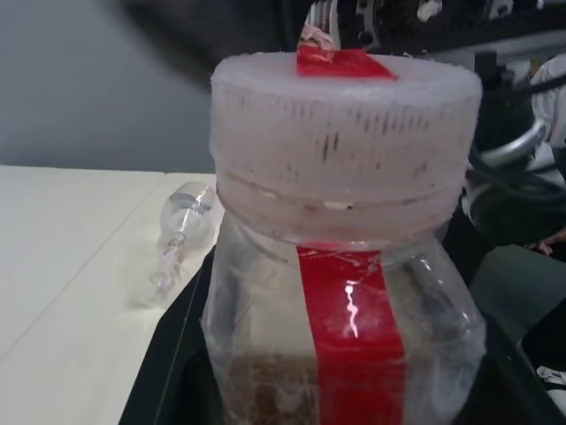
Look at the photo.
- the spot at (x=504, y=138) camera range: 9.1 in
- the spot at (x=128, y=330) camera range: 12.6 in
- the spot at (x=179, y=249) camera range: 16.1 in
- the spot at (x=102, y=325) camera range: 12.7 in
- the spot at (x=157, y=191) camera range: 21.8 in
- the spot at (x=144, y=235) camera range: 17.4 in
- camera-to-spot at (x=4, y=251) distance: 16.2 in
